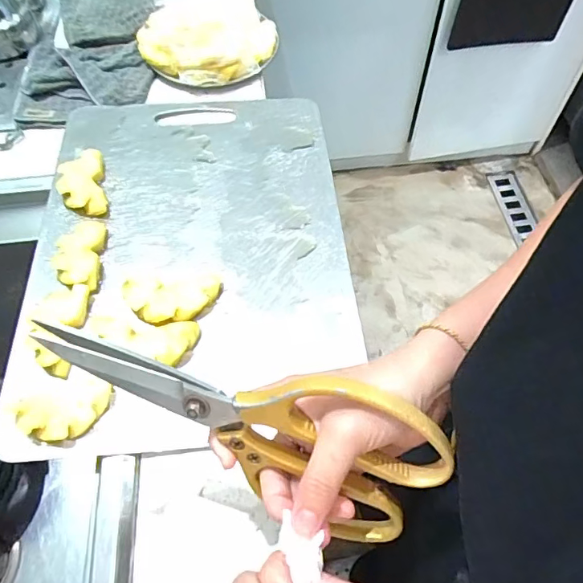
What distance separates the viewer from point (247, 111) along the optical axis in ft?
1.751

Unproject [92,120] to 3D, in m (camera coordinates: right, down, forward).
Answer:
(-0.216, -0.185, 0.526)

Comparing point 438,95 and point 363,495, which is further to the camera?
point 438,95

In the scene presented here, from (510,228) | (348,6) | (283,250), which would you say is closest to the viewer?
(283,250)

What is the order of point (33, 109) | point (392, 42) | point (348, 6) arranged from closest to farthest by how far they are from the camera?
1. point (33, 109)
2. point (348, 6)
3. point (392, 42)

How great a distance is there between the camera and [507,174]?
1.461 metres

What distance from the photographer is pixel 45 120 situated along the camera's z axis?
52.8 centimetres

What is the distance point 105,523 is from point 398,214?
122.8cm

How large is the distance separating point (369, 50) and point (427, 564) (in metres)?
1.264

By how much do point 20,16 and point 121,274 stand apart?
1.341 feet

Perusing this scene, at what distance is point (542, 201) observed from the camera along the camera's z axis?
4.650 feet

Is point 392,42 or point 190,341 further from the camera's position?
point 392,42

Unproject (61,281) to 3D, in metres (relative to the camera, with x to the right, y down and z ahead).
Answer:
(-0.193, -0.008, 0.406)

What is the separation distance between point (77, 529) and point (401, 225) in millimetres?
1105

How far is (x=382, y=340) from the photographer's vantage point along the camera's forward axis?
1238mm

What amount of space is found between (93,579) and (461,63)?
1230 millimetres

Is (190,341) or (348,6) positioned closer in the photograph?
(190,341)

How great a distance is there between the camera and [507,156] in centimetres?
146.7

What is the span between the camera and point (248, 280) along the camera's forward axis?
426mm

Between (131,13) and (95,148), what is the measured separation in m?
0.229

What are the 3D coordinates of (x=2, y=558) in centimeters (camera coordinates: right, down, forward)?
(-34.9, 32.2, 58.4)

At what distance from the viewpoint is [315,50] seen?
1.237 m

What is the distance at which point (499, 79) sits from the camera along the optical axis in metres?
1.219
